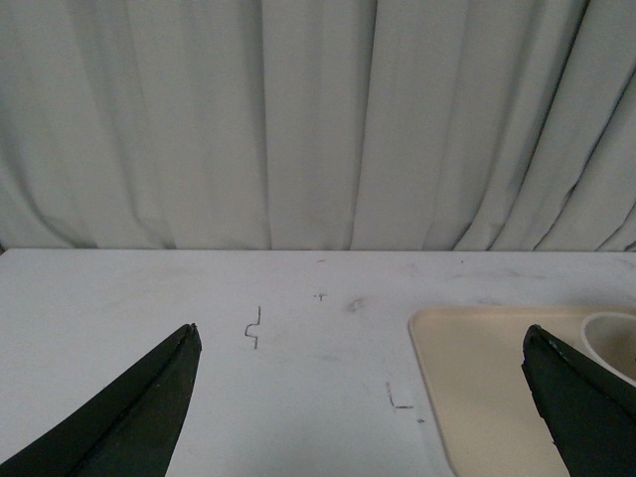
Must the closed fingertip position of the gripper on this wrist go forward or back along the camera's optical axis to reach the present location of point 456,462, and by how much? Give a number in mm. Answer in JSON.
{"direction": "forward", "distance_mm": 221}

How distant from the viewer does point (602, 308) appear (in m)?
0.50

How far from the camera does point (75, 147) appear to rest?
0.49 metres

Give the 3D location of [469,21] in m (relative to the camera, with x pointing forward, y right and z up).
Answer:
(0.420, 0.162, 0.238)

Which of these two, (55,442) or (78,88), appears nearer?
(55,442)

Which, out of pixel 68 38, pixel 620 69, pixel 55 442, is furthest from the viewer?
pixel 620 69

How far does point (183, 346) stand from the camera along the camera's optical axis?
8.9 cm

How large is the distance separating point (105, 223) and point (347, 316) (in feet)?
1.22

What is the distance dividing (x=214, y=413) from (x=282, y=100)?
0.34m

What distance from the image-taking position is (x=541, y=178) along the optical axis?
1.726 feet

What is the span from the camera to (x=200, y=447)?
333mm

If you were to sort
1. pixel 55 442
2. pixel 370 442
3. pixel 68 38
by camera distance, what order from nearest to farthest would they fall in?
pixel 55 442
pixel 370 442
pixel 68 38

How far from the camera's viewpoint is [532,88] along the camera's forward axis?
1.496ft

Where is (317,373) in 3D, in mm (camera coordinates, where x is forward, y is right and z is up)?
(407, 0, -132)

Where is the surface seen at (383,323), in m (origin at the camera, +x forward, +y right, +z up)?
(0.475, 0.078, -0.095)

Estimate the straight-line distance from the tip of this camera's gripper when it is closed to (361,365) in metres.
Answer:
0.34

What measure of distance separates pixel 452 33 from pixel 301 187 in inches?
9.79

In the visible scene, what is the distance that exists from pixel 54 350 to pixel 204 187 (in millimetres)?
255

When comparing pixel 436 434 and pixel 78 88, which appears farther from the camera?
pixel 78 88

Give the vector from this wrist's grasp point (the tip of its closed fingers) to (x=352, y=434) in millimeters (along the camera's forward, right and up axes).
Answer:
(245, 21, -146)

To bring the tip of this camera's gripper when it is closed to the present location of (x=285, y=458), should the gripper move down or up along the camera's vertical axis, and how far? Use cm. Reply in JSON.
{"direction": "down", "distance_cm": 15.6}

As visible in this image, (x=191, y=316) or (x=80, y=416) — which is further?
(x=191, y=316)

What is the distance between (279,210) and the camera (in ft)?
1.82

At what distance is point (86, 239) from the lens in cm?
60.3

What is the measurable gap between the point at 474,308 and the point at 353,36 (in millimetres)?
345

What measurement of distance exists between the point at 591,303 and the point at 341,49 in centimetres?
45.1

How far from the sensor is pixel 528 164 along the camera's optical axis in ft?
1.73
